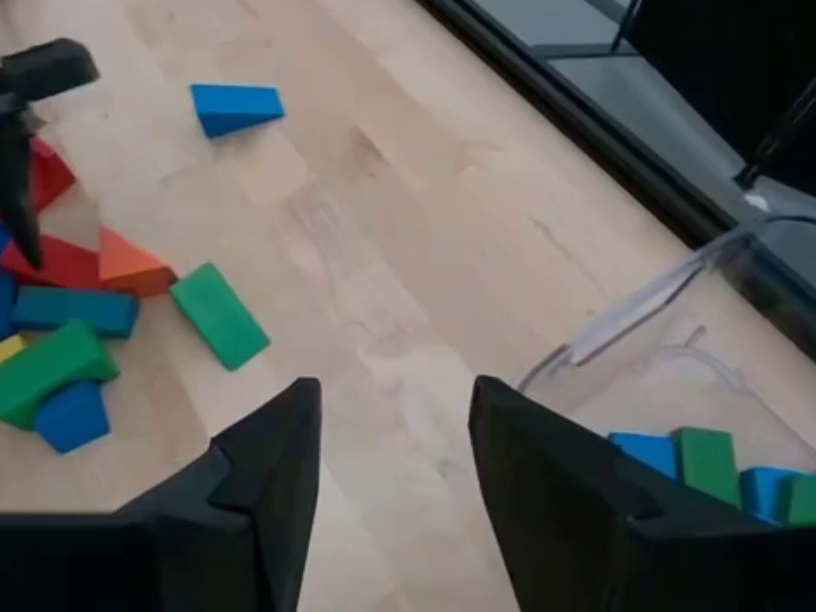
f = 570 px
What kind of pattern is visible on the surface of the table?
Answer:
Light wood grain
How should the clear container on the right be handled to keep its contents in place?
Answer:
Keep it upright and steady.
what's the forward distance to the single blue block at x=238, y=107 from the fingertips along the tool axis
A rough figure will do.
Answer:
about 13 inches
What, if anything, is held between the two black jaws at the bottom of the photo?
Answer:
The jaws are open and are not holding anything.
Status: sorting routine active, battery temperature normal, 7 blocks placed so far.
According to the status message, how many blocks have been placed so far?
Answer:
7 blocks
